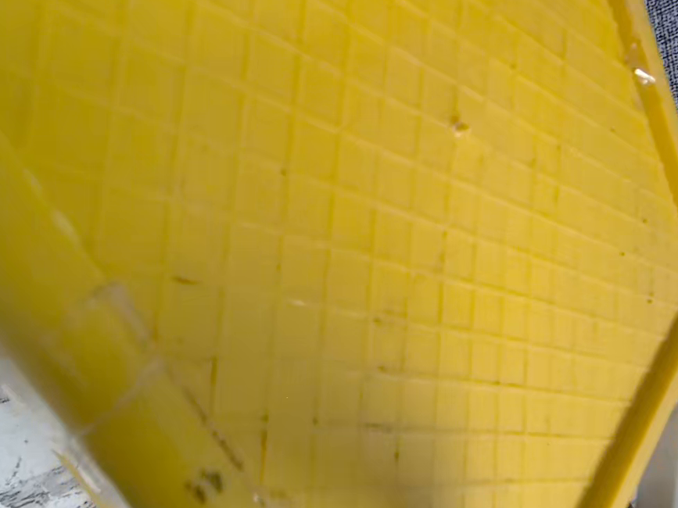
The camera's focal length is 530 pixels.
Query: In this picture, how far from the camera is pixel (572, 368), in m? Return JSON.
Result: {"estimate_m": 0.145}
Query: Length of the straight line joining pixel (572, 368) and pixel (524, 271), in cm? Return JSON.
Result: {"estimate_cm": 3.2}
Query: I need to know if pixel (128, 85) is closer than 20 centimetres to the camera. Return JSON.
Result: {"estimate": true}
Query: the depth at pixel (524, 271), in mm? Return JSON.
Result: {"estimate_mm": 133}
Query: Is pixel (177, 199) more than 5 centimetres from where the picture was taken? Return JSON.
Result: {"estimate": true}
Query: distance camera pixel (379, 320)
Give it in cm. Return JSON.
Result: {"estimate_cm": 9.9}
